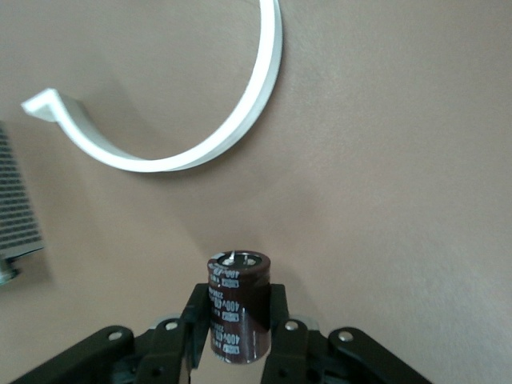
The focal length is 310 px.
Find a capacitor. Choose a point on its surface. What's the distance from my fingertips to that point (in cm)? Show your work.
Where the fingertips would meet: at (239, 312), depth ≈ 16.4 cm
Capacitor: at (238, 302), depth ≈ 13.7 cm
Ahead = object depth - fingertip depth = 13.7 - 16.4 = -2.7 cm
Right of the fingertips ≈ 0.1 cm
Down from the fingertips ≈ -1.5 cm
Distance = √(ahead² + right² + down²) = √((-2.7)² + 0.1² + (-1.5)²) = 3.1 cm
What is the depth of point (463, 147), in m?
0.17
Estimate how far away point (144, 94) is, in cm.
21.5
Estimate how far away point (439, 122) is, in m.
0.17
